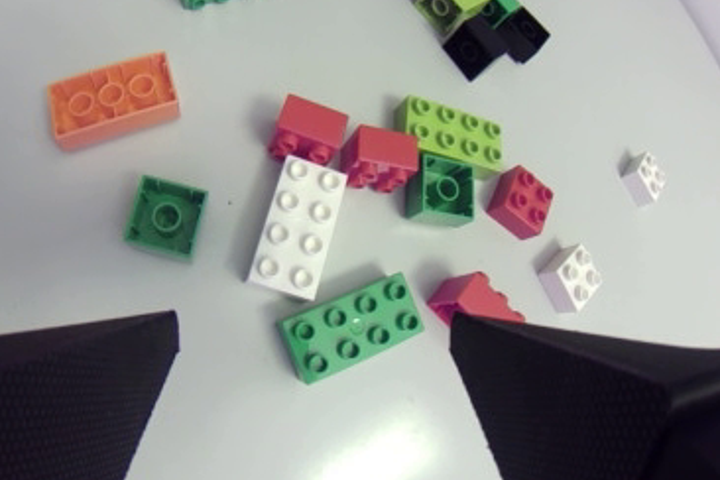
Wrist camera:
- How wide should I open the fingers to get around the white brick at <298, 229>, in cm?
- 3.2 cm.
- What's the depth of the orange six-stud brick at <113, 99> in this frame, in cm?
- 20.3 cm.
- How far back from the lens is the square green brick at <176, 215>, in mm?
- 197 mm.
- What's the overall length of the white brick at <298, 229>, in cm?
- 6.4 cm.
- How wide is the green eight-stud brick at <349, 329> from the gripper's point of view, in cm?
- 3.1 cm.
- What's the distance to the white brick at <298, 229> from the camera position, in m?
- 0.204 m.
